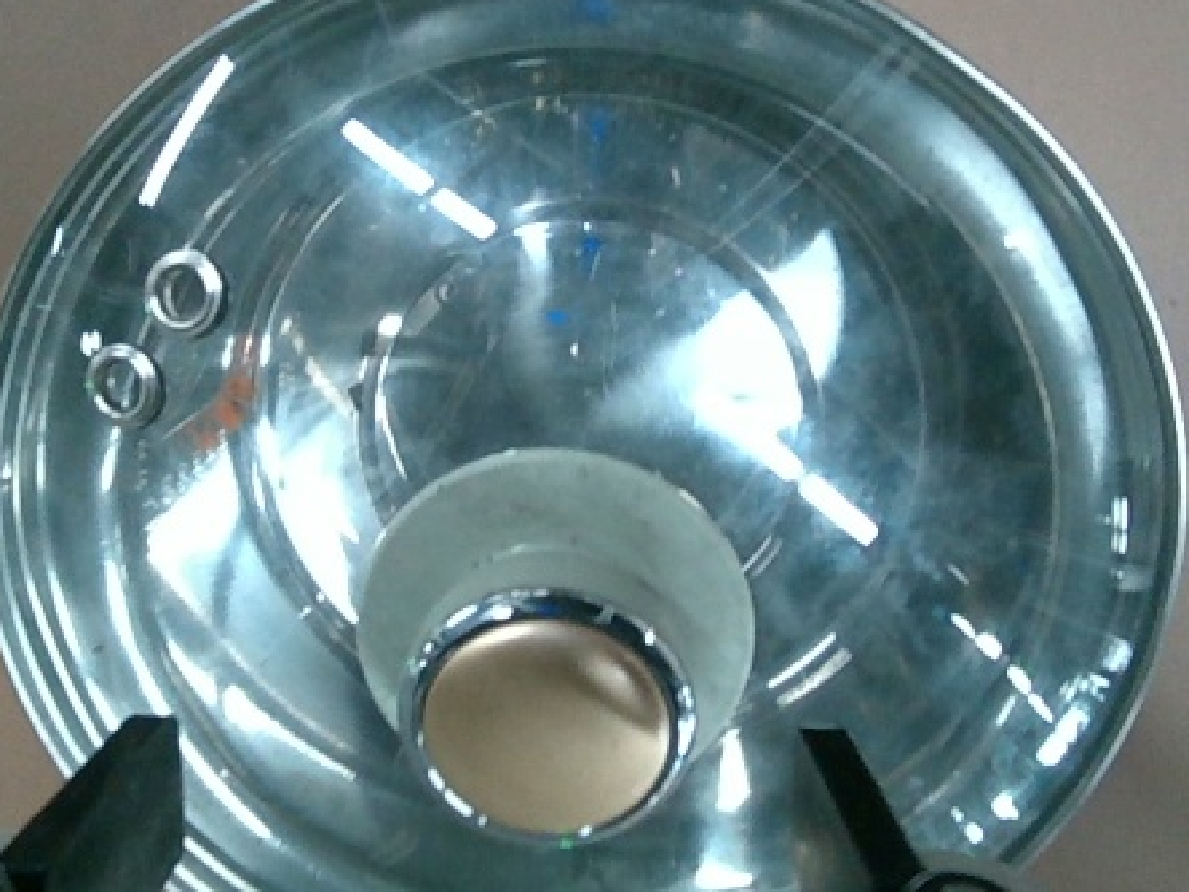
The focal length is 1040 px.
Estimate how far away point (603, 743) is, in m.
0.152
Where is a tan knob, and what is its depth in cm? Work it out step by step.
Pixel: (550, 708)
Edge pixels: (419, 727), (678, 727)
Apparent span = 678 - 419 = 259 px
Real span ≈ 3.8 cm
Depth = focal length * real span / apparent span = 1040 * 3.8 / 259 = 15.3 cm
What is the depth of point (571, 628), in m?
0.147
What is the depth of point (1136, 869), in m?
0.371
